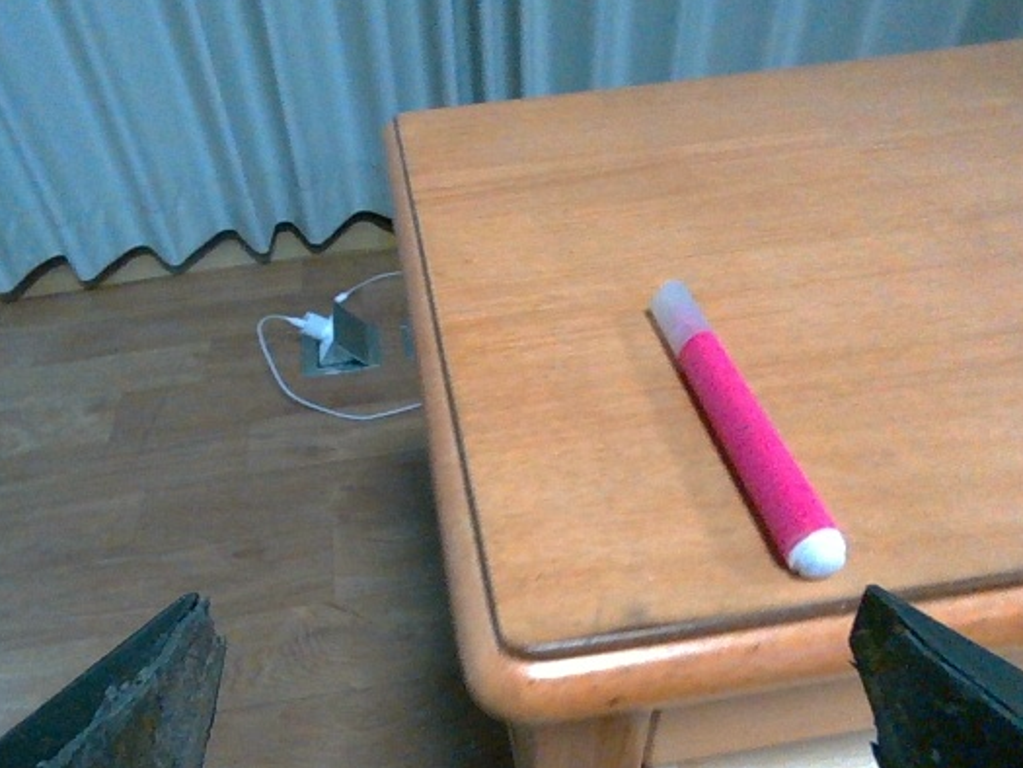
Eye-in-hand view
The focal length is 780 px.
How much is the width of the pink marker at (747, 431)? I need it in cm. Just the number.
1.7
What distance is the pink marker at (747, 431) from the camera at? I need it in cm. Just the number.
23.9
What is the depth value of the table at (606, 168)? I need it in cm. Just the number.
43.7
